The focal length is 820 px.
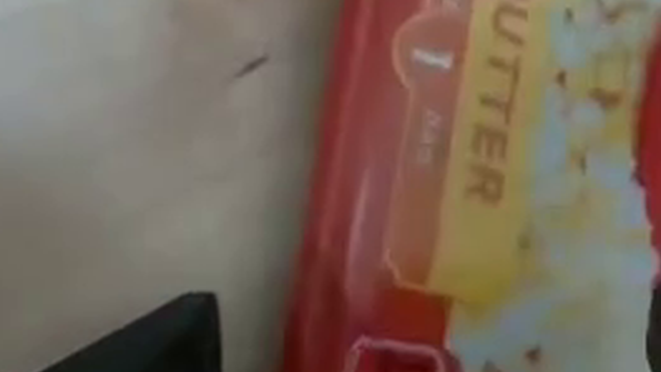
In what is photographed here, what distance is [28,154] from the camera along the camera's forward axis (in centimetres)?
8.6

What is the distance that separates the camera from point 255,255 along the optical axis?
95mm

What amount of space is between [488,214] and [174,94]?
0.04m

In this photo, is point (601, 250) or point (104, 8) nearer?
point (104, 8)

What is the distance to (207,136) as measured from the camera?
0.09 m

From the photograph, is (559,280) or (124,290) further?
(559,280)

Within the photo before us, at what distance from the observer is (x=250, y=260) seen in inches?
3.74

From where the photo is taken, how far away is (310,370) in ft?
0.31

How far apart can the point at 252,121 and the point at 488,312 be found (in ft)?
0.13

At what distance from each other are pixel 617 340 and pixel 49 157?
0.08 m

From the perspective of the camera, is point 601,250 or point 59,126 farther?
point 601,250

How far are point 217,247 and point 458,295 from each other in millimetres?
32

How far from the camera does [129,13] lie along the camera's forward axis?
0.298ft

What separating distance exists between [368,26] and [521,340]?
46 millimetres

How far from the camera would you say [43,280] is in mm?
86

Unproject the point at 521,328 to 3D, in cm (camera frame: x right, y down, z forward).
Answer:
(2.5, 1.9, 10.8)

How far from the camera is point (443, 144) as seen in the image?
10.5 cm

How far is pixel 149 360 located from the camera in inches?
3.31

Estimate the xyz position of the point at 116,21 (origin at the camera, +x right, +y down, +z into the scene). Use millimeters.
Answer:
(-24, -18, 90)

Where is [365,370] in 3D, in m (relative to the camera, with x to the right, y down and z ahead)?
(0.004, 0.022, 0.098)

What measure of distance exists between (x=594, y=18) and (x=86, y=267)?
3.03 inches
